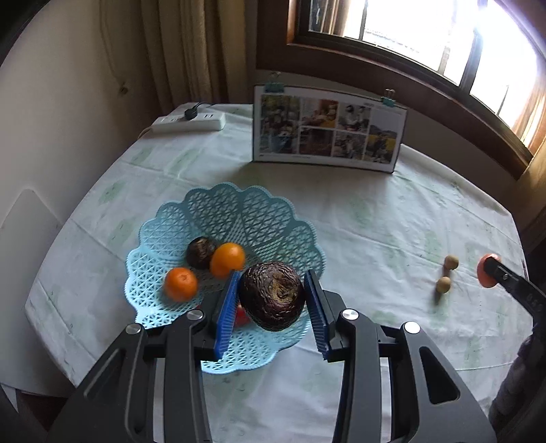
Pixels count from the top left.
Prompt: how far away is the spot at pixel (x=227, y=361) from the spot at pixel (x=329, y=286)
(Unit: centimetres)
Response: approximately 15.1 centimetres

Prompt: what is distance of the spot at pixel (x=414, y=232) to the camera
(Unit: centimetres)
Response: approximately 30.2 centimetres

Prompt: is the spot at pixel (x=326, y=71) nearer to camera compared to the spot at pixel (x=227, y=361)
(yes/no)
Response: no

